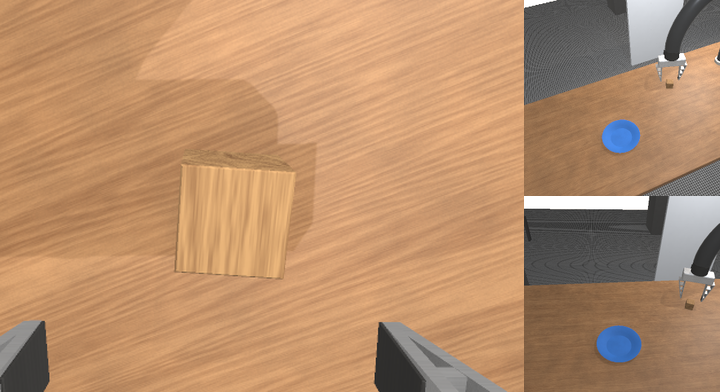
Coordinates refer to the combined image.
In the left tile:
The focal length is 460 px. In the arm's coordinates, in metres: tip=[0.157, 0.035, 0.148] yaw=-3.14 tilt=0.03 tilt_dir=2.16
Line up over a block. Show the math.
Block: at (233, 213)
Going straight down, the gripper lands at: (208, 254)
Offset right in the picture ~ 0.009 m
Offset up in the picture ~ 0.028 m
Picture right, in the arm's axes = (cos(yaw), sin(yaw)) = (cos(-3.14), sin(-3.14)) = (-1.000, -0.002)
Picture up, in the arm's axes = (-sin(yaw), cos(yaw)) = (0.002, -1.000)
Move = offset right * picture right + offset up * picture up = 0.009 * (-1.000, -0.002) + 0.028 * (0.002, -1.000) = (-0.009, -0.028) m
Goal = tip + move = (0.157, 0.035) + (-0.009, -0.028) = (0.148, 0.007) m
Distance to move = sqrt((-0.009)**2 + (-0.028)**2) = 0.029 m
Lined up to begin with (within 0.02 m)? 0.029 >= 0.02, so no
